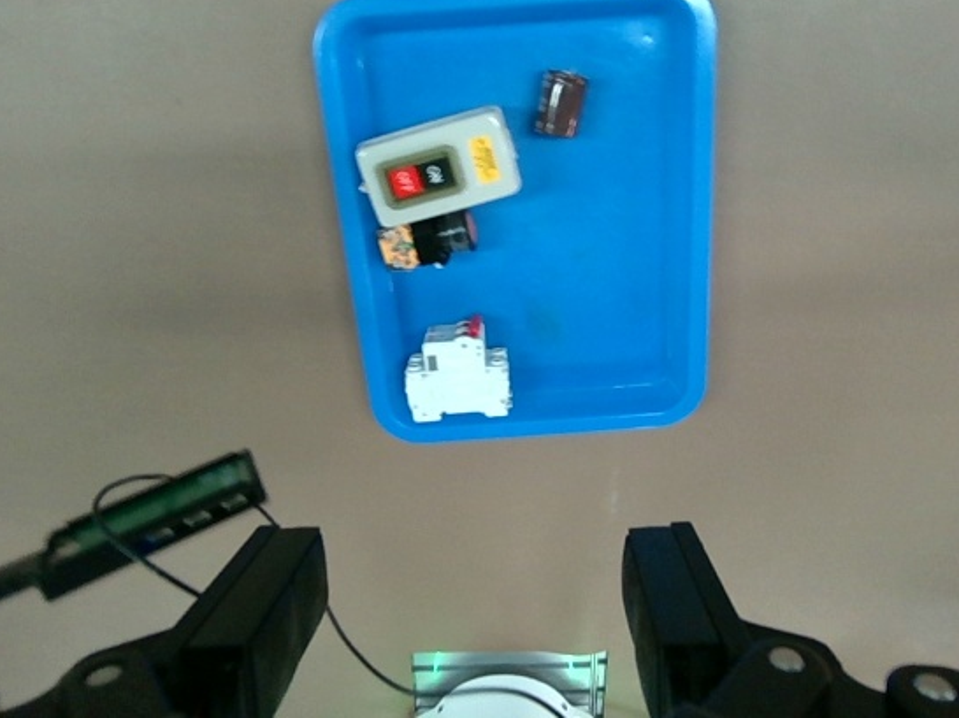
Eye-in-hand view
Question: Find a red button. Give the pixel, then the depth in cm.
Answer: (406, 181), 44.8 cm

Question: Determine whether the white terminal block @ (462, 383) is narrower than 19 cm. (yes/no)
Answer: yes

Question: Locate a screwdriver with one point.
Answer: I don't see the screwdriver anywhere in the frame.

